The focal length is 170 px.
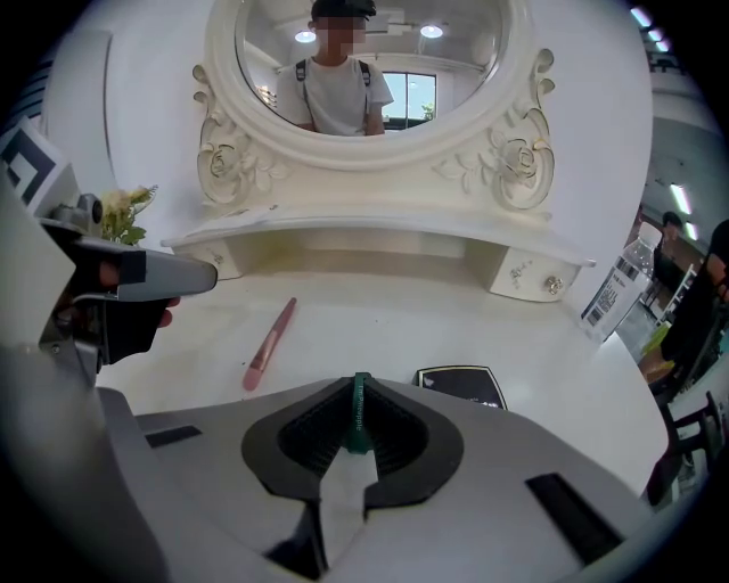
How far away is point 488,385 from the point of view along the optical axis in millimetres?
102

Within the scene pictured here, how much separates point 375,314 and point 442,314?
3.04 inches

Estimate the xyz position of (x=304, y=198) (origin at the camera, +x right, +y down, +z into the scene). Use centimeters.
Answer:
(-10.1, -16.1, 26.5)

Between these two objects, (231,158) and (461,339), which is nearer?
(461,339)

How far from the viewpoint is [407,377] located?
0.132 metres

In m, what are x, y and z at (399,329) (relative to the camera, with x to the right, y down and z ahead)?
(0.036, 0.038, 0.172)

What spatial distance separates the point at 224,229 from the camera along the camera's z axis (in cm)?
17.0

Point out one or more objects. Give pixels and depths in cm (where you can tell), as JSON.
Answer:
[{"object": "shelf", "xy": [377, 232]}, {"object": "thin green stick", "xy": [360, 424]}, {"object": "white bench", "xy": [377, 319], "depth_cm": 18.3}, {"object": "clear bottle", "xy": [616, 290]}, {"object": "pink pencil", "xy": [270, 343], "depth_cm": 15.2}, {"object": "round mirror", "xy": [423, 101]}]

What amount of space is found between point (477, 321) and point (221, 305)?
33.0 cm

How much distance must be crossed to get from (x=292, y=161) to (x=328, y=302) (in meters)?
0.235

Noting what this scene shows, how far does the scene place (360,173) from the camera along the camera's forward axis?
0.768ft

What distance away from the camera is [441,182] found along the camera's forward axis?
0.753 feet

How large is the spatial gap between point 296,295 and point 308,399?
0.162 m

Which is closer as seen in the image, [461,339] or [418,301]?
[461,339]

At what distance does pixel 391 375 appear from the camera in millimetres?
134

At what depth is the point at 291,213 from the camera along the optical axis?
19.6 cm

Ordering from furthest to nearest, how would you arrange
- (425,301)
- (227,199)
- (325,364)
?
(227,199) → (425,301) → (325,364)

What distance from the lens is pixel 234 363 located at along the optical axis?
5.40 inches
